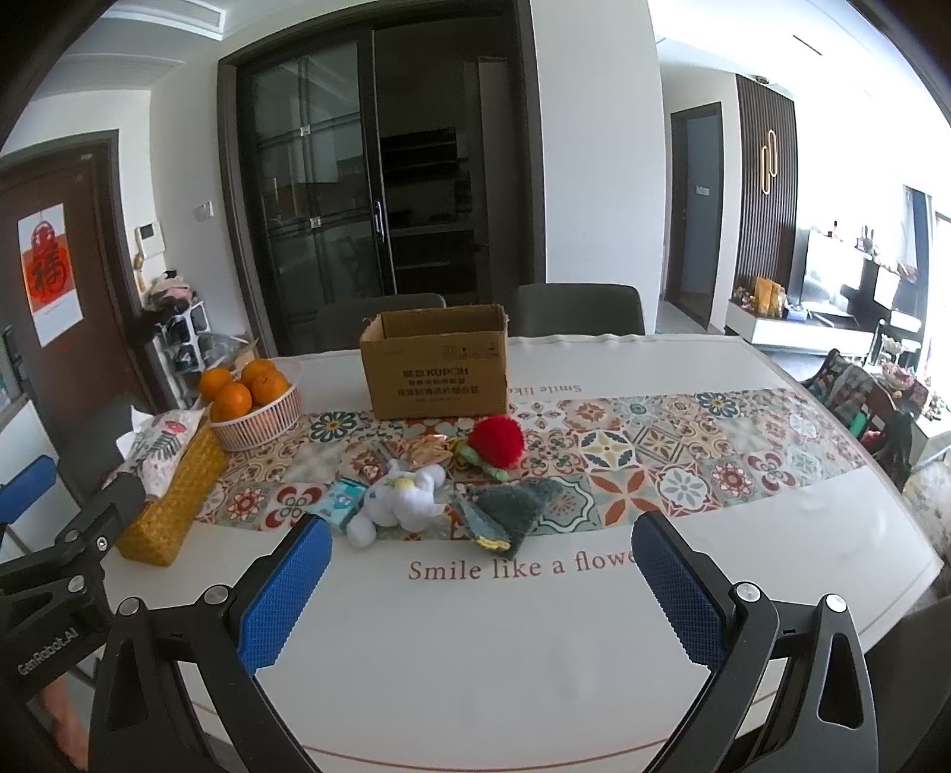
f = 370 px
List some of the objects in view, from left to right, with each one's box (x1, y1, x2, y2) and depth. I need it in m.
orange fruit: [199, 366, 232, 405], 0.601 m
white plastic basket: [210, 359, 302, 452], 0.568 m
orange fruit: [212, 382, 253, 422], 0.527 m
orange fruit: [240, 359, 276, 388], 0.604 m
orange fruit: [251, 369, 290, 406], 0.563 m
blue tissue packet: [307, 477, 368, 534], 0.435 m
dark gray chair: [311, 293, 446, 352], 0.911 m
white plush toy: [347, 460, 446, 548], 0.400 m
cardboard box: [360, 305, 508, 419], 0.559 m
gray cloth: [455, 477, 561, 558], 0.404 m
red plush toy: [466, 415, 525, 470], 0.476 m
dark gray chair: [509, 284, 645, 337], 0.930 m

